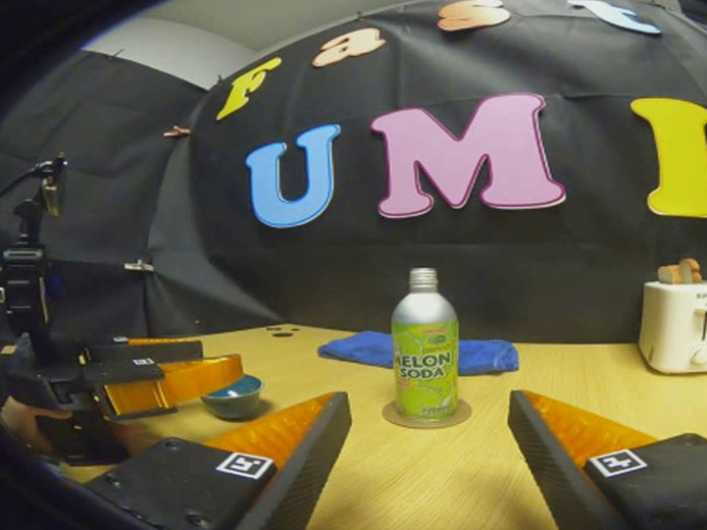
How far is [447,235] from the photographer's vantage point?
561 millimetres

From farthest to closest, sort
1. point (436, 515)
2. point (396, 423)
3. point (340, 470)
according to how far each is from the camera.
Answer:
1. point (396, 423)
2. point (340, 470)
3. point (436, 515)

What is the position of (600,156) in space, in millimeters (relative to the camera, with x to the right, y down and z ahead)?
(393, -217, 394)

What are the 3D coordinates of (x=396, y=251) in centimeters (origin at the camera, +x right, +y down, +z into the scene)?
(8.2, -3.0, 62.1)

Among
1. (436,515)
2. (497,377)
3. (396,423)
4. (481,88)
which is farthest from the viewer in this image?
(481,88)

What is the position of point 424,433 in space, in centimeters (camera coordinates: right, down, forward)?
(6.0, 18.4, 26.7)

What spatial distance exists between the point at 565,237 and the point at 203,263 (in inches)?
35.74

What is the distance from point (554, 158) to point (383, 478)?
0.56m

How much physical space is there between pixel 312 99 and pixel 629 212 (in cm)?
74.6

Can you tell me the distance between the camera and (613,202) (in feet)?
1.28

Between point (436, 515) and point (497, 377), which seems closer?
point (436, 515)

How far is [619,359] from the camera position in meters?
0.35

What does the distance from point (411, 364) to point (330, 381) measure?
0.646ft

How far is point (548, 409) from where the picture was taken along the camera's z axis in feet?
0.35

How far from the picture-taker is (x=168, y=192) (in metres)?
0.93

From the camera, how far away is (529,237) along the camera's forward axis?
48.1 cm

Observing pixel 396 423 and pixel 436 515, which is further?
pixel 396 423

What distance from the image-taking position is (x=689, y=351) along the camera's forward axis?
0.23 meters

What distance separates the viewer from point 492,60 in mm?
481

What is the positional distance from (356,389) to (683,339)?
1.469 feet

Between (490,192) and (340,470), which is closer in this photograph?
(340,470)

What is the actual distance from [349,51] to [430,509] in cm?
95.1

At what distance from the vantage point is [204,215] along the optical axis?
90.9 cm
